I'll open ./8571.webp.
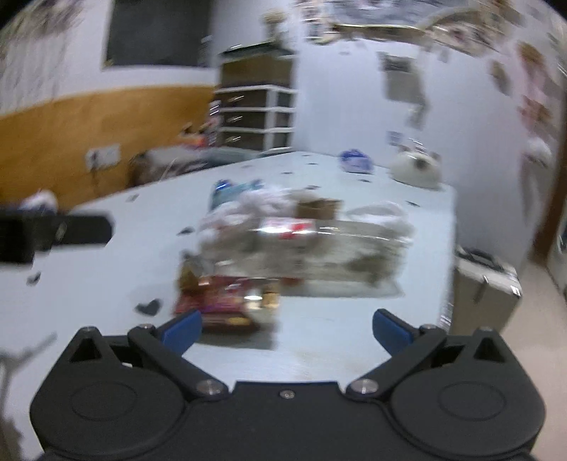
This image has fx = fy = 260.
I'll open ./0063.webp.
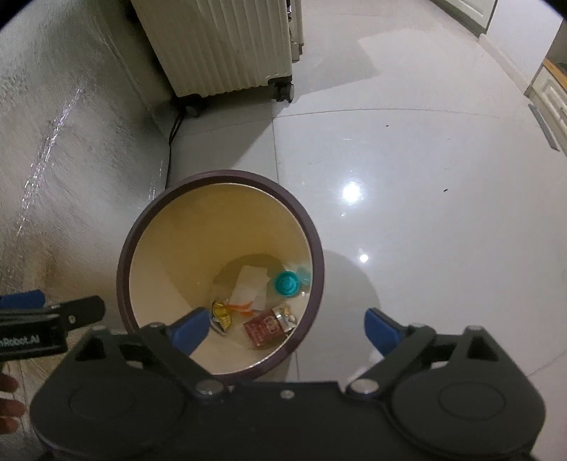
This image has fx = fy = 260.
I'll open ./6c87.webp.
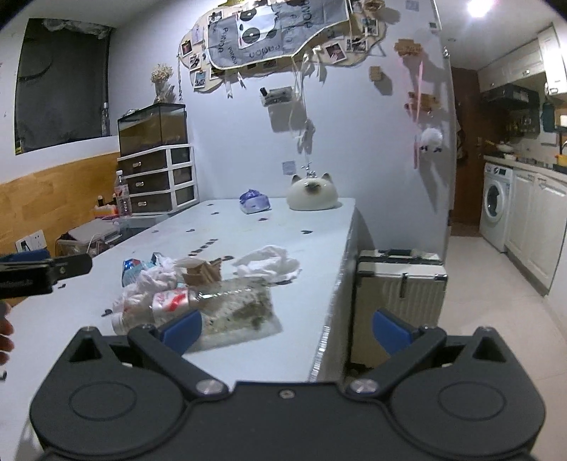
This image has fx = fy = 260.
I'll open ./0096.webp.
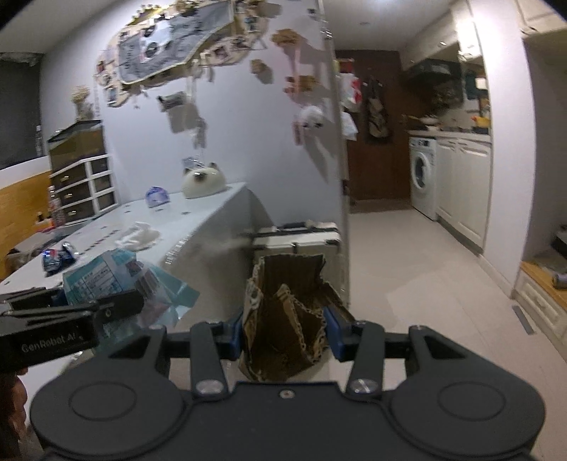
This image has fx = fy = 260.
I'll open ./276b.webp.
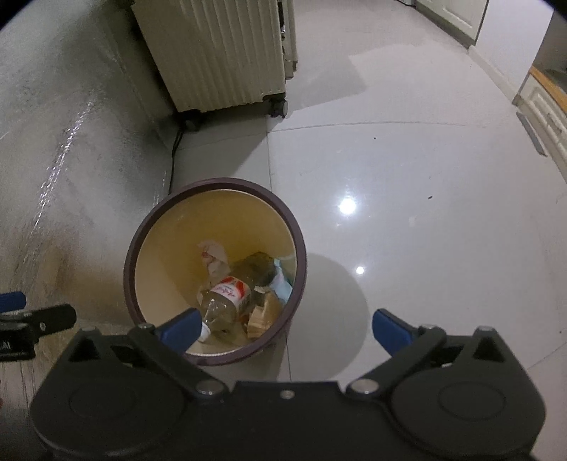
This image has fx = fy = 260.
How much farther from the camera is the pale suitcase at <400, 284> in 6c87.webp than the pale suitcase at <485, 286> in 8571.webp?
17.5cm
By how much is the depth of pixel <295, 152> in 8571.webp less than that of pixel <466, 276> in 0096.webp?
26.9cm
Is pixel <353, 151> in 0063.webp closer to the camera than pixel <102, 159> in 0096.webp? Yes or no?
Yes
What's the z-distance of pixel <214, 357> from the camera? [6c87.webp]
29.6cm
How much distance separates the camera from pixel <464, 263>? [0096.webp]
163.5cm
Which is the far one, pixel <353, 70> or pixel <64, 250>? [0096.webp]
Pixel <353, 70>
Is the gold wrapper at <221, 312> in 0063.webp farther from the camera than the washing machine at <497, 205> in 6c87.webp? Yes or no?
No
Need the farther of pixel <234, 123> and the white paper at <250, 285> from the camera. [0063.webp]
Pixel <234, 123>
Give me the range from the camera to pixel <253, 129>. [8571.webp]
102.2cm
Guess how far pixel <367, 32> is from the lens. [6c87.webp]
75.0cm
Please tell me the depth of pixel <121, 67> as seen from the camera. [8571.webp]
85.7cm
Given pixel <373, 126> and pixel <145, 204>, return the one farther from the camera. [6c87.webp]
Pixel <145, 204>
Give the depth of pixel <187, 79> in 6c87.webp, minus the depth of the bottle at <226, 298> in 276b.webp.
60.9cm
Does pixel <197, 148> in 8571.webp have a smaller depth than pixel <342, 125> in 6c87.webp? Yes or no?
No
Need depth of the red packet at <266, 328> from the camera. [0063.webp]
47.5cm
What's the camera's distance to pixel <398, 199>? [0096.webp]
315.0cm
